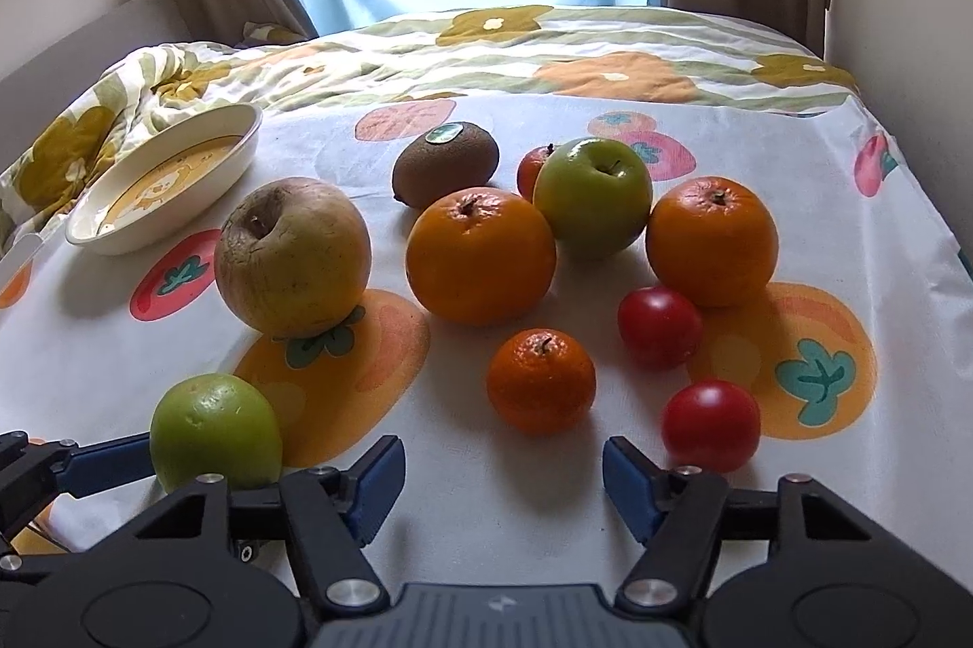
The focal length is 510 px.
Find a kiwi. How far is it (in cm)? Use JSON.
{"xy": [457, 155], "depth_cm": 25.4}
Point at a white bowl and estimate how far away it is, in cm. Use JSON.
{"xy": [170, 180], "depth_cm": 36.3}
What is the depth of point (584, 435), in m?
0.172
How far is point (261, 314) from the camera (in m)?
0.188
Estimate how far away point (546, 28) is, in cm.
98.3
